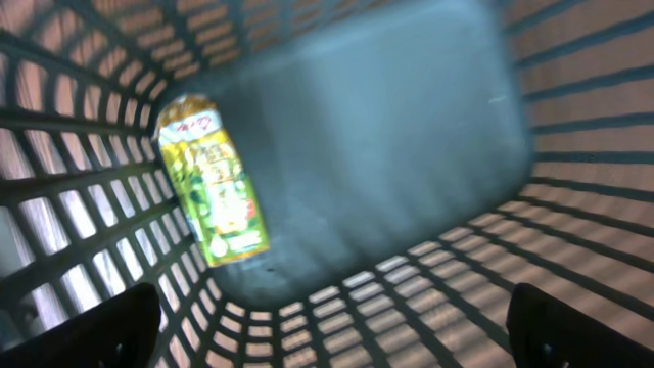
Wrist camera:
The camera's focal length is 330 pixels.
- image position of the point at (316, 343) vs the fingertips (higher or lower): Lower.
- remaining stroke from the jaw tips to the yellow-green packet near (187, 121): 21.3 centimeters.
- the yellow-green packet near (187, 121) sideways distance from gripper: Left by 12.3 centimeters.
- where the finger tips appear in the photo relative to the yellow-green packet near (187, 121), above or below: Below.
